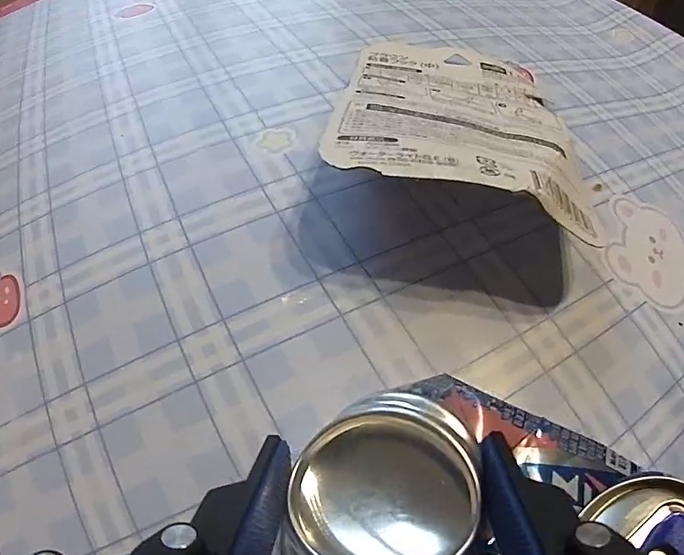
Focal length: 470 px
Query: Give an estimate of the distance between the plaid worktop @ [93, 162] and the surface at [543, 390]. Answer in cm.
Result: About 19.8cm.
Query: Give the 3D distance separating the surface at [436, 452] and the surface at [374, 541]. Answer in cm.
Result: About 2.6cm.
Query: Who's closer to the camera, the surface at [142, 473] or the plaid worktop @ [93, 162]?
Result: The surface at [142, 473].
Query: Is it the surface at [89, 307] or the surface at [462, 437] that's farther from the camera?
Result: The surface at [89, 307].
